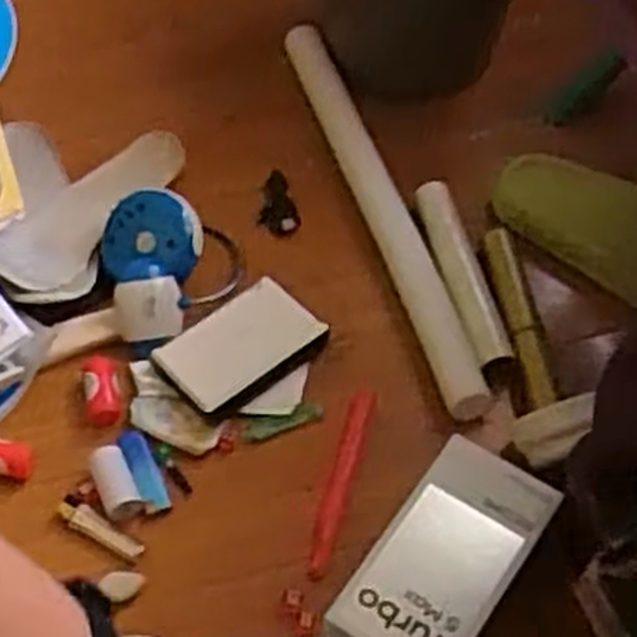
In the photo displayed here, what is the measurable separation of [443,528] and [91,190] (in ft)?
1.648

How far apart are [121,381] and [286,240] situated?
0.220m

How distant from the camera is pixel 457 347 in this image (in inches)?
36.56

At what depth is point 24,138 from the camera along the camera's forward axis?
1.088 meters

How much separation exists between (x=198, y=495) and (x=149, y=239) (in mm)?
241

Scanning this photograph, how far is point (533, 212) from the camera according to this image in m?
1.038

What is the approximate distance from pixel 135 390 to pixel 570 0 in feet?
1.753

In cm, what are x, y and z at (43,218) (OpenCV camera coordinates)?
(-27.6, -10.1, 103.9)

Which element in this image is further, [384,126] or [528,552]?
[384,126]

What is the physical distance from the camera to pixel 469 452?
83.5 cm

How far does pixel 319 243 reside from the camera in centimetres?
103.4

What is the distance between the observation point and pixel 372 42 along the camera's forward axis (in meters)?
1.106

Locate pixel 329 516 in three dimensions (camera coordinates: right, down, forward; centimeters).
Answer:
(0.9, 16.2, 85.5)

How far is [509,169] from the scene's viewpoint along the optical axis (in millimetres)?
1075

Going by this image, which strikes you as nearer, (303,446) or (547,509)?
(547,509)

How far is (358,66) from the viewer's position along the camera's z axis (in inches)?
44.61

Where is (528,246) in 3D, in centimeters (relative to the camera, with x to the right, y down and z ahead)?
(19.8, -6.7, 104.2)

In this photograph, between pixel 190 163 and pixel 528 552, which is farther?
pixel 190 163

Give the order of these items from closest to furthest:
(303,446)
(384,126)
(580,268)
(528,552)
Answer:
1. (528,552)
2. (303,446)
3. (580,268)
4. (384,126)

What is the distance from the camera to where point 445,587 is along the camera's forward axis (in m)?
0.765

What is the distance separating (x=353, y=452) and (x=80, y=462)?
0.771 feet

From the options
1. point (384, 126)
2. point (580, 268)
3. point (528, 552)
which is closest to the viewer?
point (528, 552)

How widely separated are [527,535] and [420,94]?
1.677ft
